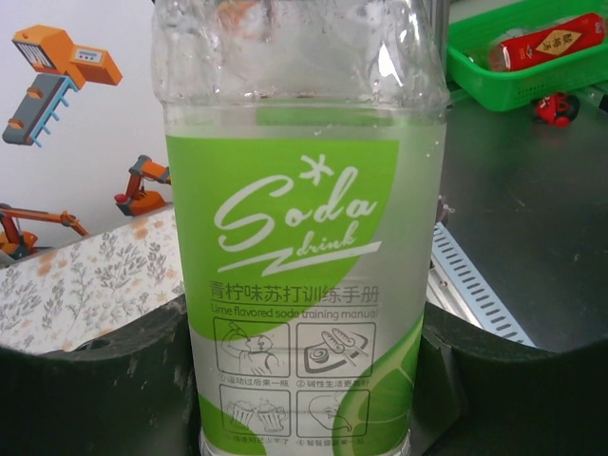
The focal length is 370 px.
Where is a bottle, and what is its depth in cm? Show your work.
Location: (299, 237)
Edge pixels: (177, 227), (432, 227)
Span in the image = 432 − 177 = 255 px
True span ≈ 5.1 cm
Distance from the camera = focal length × true span / span in the image = 370 × 5.1 / 255 = 7.4 cm
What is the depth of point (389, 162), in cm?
6.5
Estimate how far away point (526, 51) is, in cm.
62.8
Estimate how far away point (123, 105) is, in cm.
66.7
